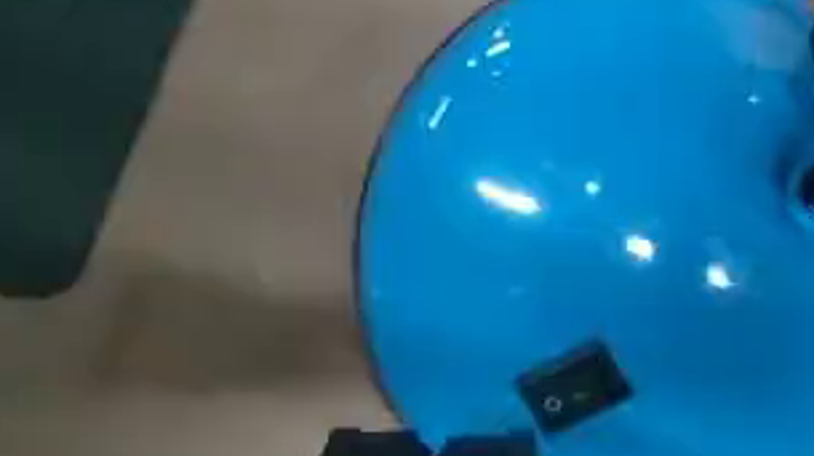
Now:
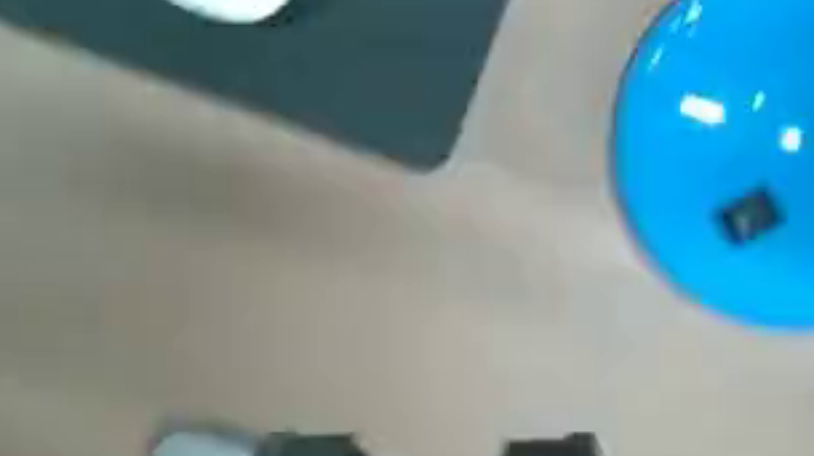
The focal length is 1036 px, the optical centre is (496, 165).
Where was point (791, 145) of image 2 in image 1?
[637, 266]
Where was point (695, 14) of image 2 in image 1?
[502, 43]
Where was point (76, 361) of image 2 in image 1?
out of view
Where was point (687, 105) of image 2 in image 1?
[480, 191]
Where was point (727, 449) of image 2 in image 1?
out of view
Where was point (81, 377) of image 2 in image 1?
out of view
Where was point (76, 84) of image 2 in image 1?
out of view
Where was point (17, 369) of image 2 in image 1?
out of view
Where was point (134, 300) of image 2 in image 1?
out of view
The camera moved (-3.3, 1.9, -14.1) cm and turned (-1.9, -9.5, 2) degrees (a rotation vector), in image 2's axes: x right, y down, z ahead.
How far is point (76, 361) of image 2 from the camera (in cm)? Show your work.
In image 1: out of view, so can't triangulate
Depth by eye ≈ 36.5 cm
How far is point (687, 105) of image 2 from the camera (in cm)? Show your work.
In image 1: (480, 191)
Lens distortion: small
With the camera's turn undone = (480, 191) rotated by (1.9, 9.5, -2) degrees = (653, 154)
Parallax in y = 154 − 105 = 49 px
Pixels from centre = 154 − 165 = -11 px
Depth = (focal length × move down − pixels from centre × move ahead) / parallax = (1036 × 1.9 − (-11) × (-14.1)) / 49 = (1968.4 − 155.1) / 49 = 1813.3 / 49 = 37.0 cm
